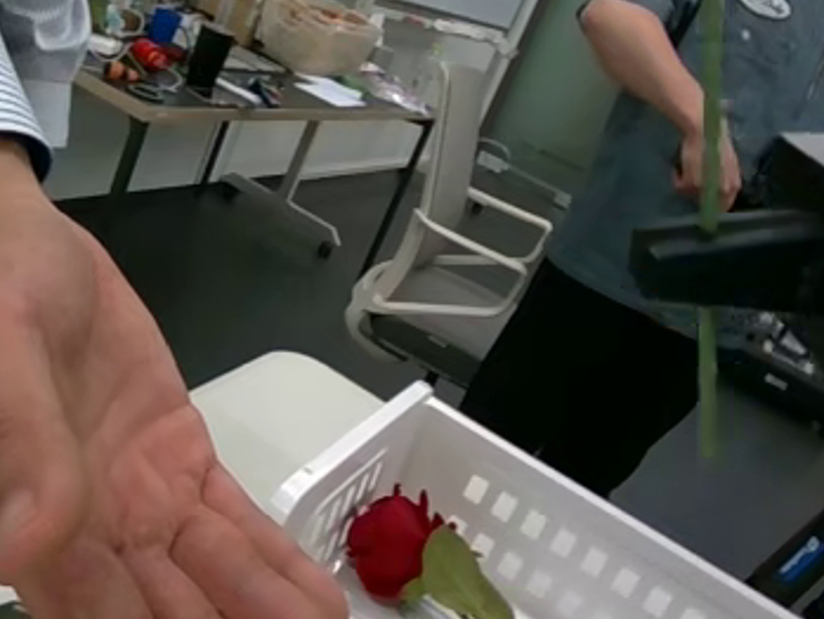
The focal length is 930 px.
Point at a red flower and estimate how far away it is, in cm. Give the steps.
Pixel: (388, 546)
Edges: (359, 575), (428, 506)
Apparent size = sqrt((428 - 359)^2 + (575 - 506)^2) = 98 px
Real size: about 6.9 cm
Distance from the camera = focal length * real size / apparent size = 930 * 6.9 / 98 = 65.5 cm
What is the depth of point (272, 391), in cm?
90.5
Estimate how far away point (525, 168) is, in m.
5.33
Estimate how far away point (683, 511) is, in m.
2.69
